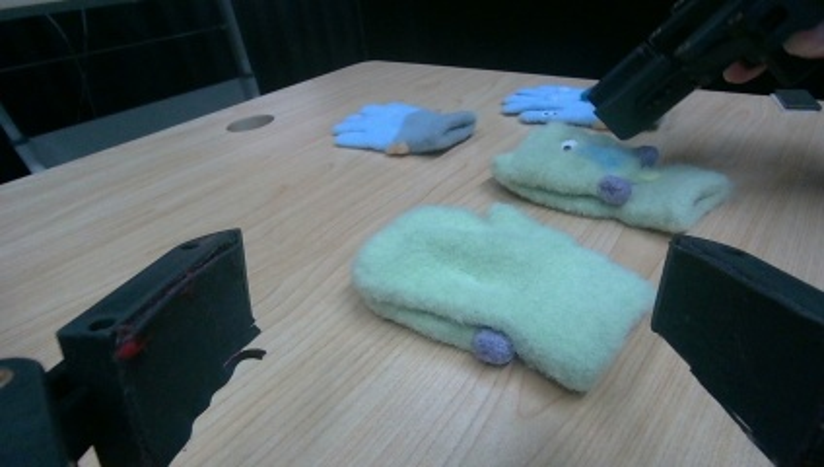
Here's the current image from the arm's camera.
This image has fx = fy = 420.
<question>Which side of the fuzzy green glove located at (593, 178) would I tap, right or left as seen in the image, to move it closer to the blue glove located at (395, 129)?</question>
<answer>Right</answer>
<question>Where would you grab the fuzzy green glove located at (593, 178), its left or right side, to pull it out toward the nearest side edge of the image?</question>
<answer>Right</answer>
<question>Would the fuzzy green glove located at (593, 178) take up more of the picture if it were relocated to the blue glove located at (395, 129)'s position?</question>
<answer>No</answer>
<question>Using a heat-style depth colormap where near is light and far is dark, would the fuzzy green glove located at (593, 178) or the blue glove located at (395, 129) be the lighter patch? Answer the blue glove located at (395, 129) or the fuzzy green glove located at (593, 178).</question>
<answer>The fuzzy green glove</answer>
